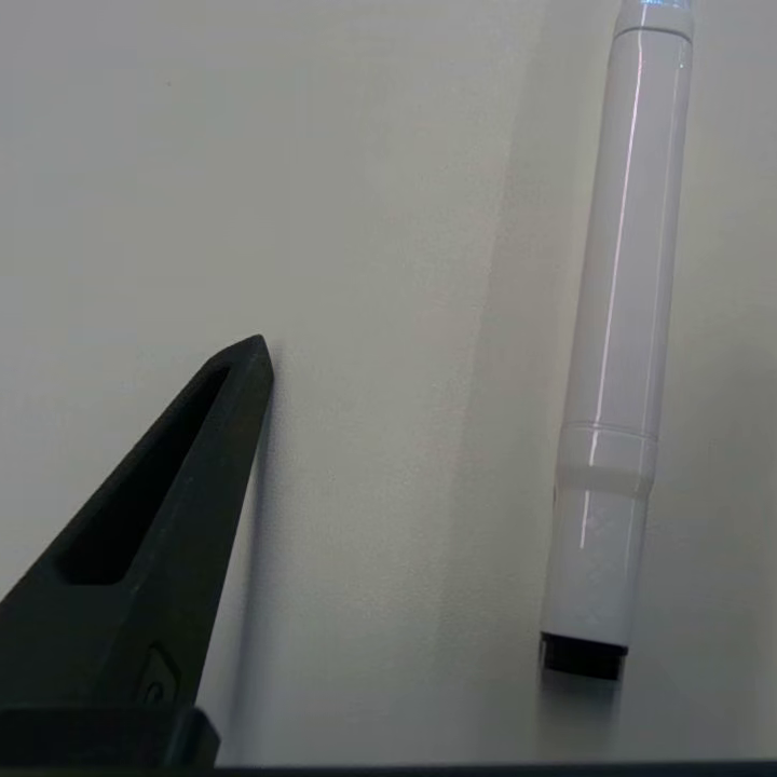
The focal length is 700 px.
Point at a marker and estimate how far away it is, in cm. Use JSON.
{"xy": [623, 325], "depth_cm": 12.4}
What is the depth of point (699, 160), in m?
0.144
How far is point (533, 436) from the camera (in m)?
0.128
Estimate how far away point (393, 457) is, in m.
0.127
